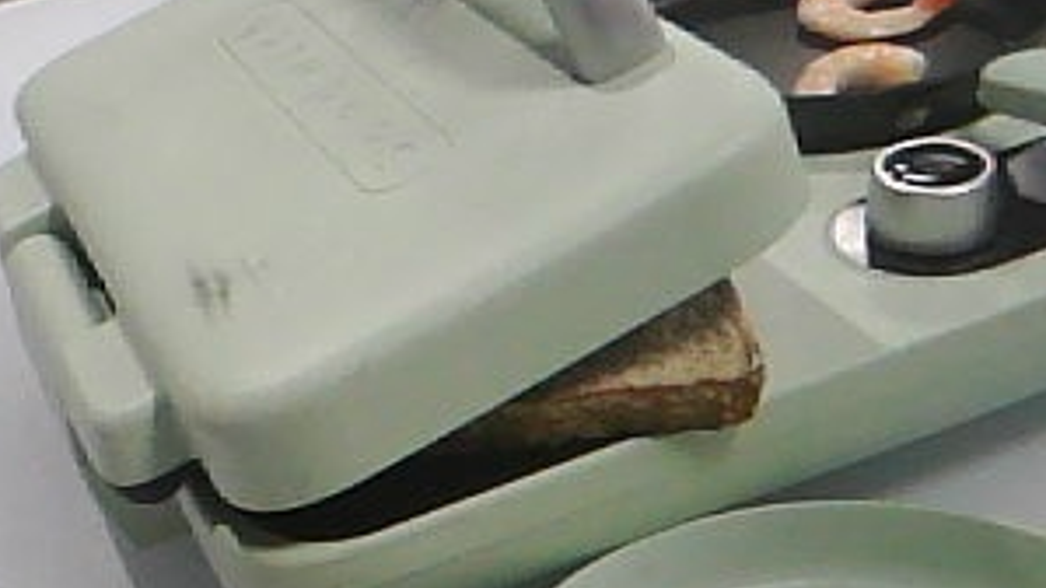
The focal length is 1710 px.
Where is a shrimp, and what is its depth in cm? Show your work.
Location: (865, 68)
Edge pixels: (806, 68), (925, 68)
Size in pixels = 925 − 806 = 119 px
Real size ≈ 3.6 cm
Distance from the camera = focal length × real size ÷ size in pixels = 1710 × 3.6 ÷ 119 = 51.7 cm
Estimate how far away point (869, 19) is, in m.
0.589
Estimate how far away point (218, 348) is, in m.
0.406
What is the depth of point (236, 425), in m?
0.390
